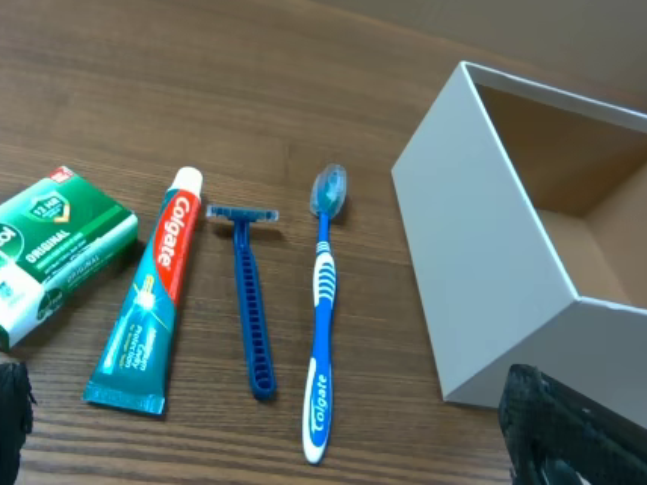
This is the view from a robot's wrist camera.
fingers to the green soap carton at (0, 272) forward along the gripper's pointing direction (centimetres)	10.9
required lateral move for the green soap carton at (0, 272)	left
